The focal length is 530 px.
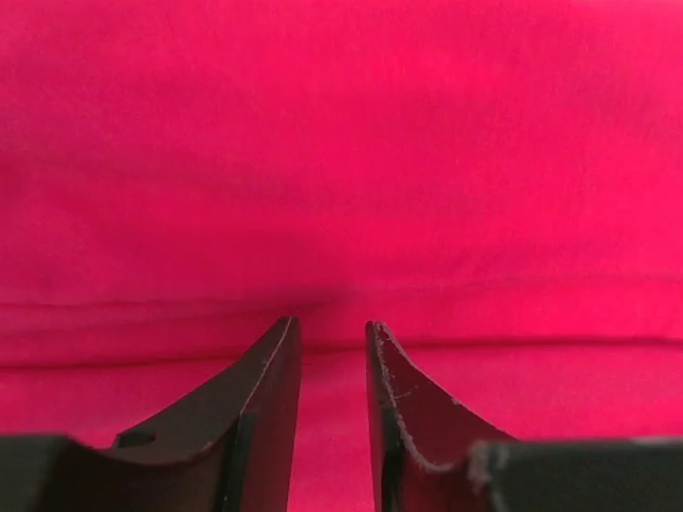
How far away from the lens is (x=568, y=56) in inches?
6.37

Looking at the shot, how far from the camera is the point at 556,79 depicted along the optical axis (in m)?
0.163

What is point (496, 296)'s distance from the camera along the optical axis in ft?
0.599

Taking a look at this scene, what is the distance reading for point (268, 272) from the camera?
16.0 centimetres

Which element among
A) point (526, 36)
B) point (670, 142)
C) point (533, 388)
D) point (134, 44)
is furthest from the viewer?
point (533, 388)

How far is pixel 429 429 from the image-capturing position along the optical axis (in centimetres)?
7.7

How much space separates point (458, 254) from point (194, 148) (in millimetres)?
88

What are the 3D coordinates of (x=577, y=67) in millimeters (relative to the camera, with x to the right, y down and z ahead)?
(74, -60, 163)

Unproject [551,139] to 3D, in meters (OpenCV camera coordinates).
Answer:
(0.068, -0.038, 0.168)

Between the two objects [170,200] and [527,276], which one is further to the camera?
[527,276]

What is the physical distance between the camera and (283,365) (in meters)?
0.119

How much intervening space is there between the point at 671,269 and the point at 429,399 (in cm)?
15.0

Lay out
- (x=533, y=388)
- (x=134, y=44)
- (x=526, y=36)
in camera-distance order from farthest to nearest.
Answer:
(x=533, y=388) > (x=526, y=36) > (x=134, y=44)

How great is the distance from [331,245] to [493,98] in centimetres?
6.7

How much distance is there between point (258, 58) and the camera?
14.3 cm

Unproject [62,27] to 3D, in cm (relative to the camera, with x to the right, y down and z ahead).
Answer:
(-6.9, -5.6, 13.1)

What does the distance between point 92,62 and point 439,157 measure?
0.098 metres

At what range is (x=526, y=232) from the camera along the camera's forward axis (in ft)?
0.577

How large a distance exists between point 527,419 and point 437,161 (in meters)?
0.109

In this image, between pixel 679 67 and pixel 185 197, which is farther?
pixel 679 67

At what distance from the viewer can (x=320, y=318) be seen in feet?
0.563

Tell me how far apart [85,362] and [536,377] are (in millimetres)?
154
